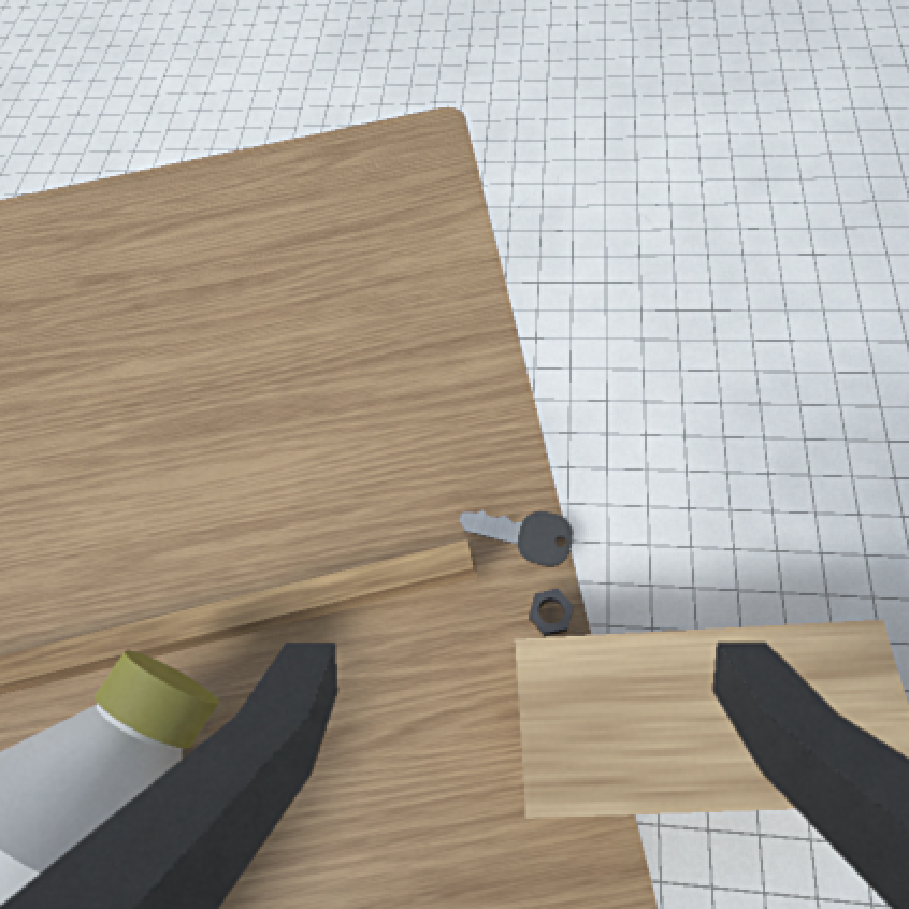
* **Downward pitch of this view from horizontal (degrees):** 65
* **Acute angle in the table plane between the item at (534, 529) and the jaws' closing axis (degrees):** 17
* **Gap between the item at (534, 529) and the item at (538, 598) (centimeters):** 0.9
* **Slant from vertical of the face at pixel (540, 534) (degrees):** 90
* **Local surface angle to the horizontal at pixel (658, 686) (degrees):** 0
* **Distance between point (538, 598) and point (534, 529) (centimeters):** 2.4
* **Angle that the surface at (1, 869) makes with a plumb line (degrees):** 76
